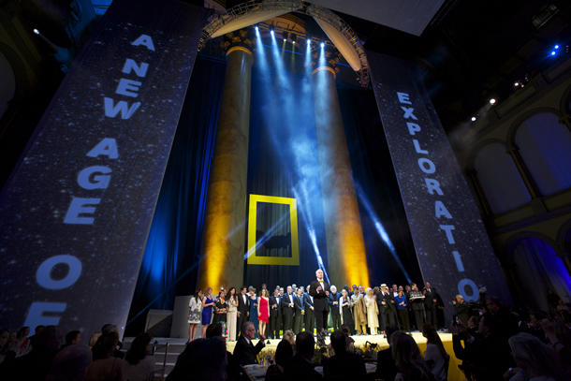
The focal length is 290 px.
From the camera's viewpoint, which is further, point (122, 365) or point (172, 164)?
point (172, 164)

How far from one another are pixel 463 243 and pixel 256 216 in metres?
6.86

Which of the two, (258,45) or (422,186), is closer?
(422,186)

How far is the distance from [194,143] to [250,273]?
570cm

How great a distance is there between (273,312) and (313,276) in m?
4.22

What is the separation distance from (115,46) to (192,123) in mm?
6194

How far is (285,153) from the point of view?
13109mm

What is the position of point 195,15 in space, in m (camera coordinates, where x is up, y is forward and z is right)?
(4.44, 7.29, -2.29)

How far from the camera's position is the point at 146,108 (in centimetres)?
562

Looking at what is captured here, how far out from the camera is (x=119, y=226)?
4.44 m

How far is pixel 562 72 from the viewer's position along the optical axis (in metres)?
9.67

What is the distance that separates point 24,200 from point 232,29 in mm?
8221

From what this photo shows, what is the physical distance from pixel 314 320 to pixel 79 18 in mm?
11509

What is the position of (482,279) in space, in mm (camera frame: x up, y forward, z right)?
(-2002, 6477, 4437)

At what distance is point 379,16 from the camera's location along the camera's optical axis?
8.34 m

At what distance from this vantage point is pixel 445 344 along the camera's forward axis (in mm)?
4578

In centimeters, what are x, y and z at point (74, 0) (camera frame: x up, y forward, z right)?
(587, 888, -652)

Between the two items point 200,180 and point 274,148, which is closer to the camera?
point 200,180

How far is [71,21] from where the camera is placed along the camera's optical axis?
874 cm

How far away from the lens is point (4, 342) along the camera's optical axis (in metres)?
3.21

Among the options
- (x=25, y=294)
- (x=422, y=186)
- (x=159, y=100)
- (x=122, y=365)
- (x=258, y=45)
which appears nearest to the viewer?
(x=122, y=365)

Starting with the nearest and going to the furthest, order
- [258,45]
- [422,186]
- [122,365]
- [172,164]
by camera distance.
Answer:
[122,365] → [422,186] → [172,164] → [258,45]

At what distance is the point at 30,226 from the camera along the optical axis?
157 inches
